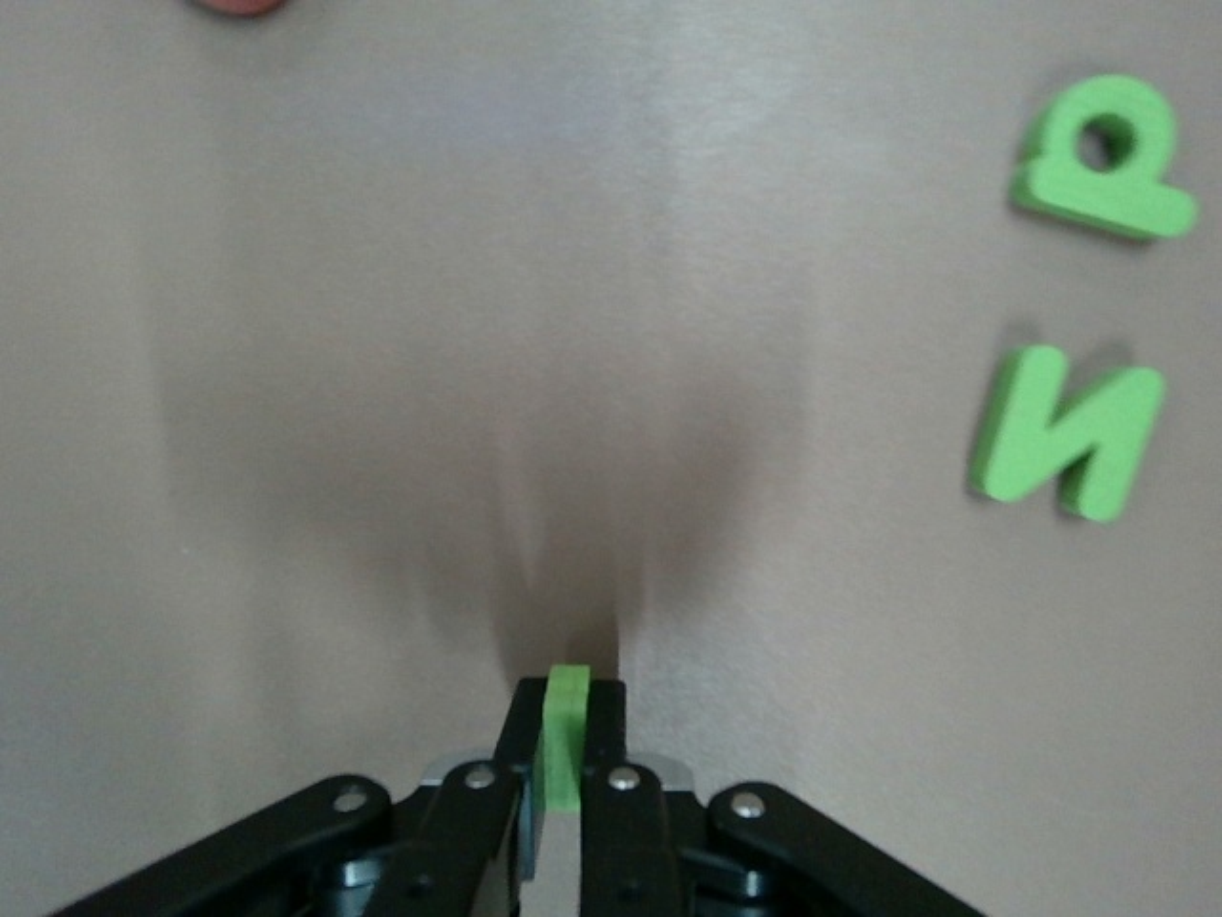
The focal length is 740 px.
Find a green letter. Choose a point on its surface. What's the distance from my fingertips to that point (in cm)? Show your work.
Where the fingertips would meet: at (570, 746), depth ≈ 16.4 cm
Green letter: at (1093, 438), depth ≈ 14.9 cm
Forward = object depth - fingertip depth = 14.9 - 16.4 = -1.5 cm
Right of the fingertips ≈ 10.7 cm
Down from the fingertips ≈ -6.8 cm
Total distance = √(forward² + right² + down²) = √((-1.5)² + 10.7² + (-6.8)²) = 12.8 cm
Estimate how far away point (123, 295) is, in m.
0.144
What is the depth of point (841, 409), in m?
0.153
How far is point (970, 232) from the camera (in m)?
0.147
